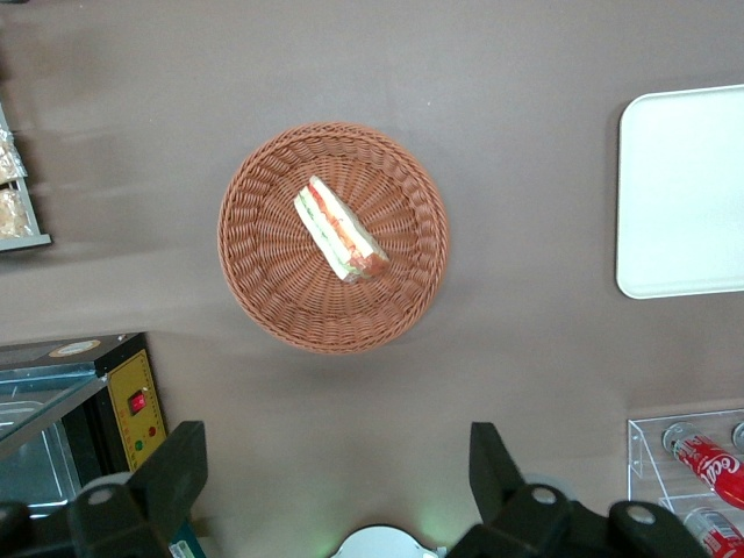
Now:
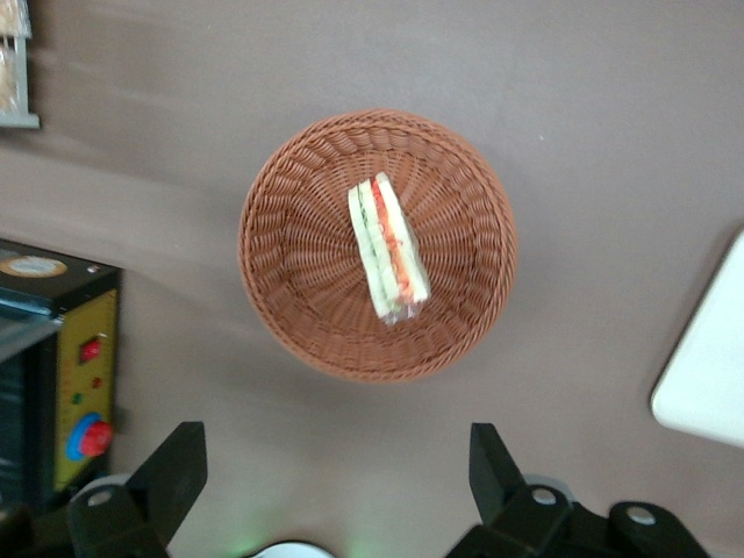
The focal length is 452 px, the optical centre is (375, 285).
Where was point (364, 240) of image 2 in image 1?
[314, 229]
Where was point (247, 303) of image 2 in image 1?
[251, 324]
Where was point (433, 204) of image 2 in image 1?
[363, 186]
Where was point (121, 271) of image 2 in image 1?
[145, 333]
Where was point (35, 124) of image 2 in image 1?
[47, 241]
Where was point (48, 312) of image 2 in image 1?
[94, 372]
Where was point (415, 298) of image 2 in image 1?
[364, 255]
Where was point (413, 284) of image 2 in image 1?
[358, 245]
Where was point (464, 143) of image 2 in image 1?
[363, 128]
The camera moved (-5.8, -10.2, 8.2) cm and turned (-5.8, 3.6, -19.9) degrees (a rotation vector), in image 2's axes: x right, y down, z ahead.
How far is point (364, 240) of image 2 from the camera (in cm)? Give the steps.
Same point in image 1: (314, 229)
Lens distortion: small
Corrected for the turn = (314, 229) rotated by (5.8, -3.6, 19.9) degrees = (315, 159)
Shift in y = 159 − 240 = -81 px
Pixels from centre = 159 − 285 = -126 px
Depth = (focal length × move down − pixels from centre × move ahead) / shift = (452 × (-10.2) − (-126) × 8.2) / (-81) = (-4610.4 − (-1033.2)) / (-81) = -3577.2 / (-81) = 44.2 cm
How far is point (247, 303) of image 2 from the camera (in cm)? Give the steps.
Same point in image 1: (251, 324)
Lens distortion: small
Corrected for the turn = (251, 324) rotated by (5.8, -3.6, 19.9) degrees = (222, 229)
Shift in y = 229 − 303 = -74 px
Pixels from centre = 229 − 285 = -56 px
Depth = (focal length × move down − pixels from centre × move ahead) / shift = (452 × (-10.2) − (-56) × 8.2) / (-74) = (-4610.4 − (-459.2)) / (-74) = -4151.2 / (-74) = 56.1 cm
